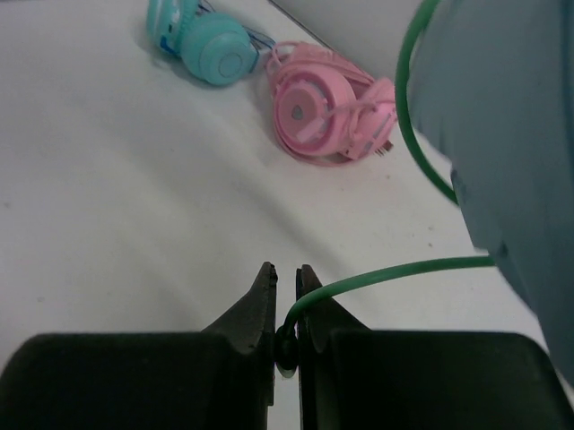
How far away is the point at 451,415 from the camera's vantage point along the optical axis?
29 millimetres

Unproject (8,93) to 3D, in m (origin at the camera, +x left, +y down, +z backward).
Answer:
(0.285, -0.125, -0.352)

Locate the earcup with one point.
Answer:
(502, 125)

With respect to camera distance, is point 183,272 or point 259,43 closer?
point 183,272

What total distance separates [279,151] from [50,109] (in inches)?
9.73

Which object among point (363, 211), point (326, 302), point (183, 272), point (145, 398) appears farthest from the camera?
point (363, 211)

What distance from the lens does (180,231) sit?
0.333 metres

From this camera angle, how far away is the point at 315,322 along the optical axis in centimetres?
8.4

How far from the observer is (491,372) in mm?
32

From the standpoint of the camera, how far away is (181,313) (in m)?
0.292

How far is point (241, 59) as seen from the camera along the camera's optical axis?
1.435 feet

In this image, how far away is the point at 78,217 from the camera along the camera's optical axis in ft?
1.007

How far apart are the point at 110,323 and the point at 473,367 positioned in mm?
292

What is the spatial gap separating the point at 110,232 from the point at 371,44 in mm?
561

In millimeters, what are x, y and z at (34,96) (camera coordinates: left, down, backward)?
(265, -125, -360)

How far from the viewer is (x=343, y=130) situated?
38.8 centimetres

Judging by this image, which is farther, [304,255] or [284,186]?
[284,186]

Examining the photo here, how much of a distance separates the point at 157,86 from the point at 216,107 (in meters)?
0.075
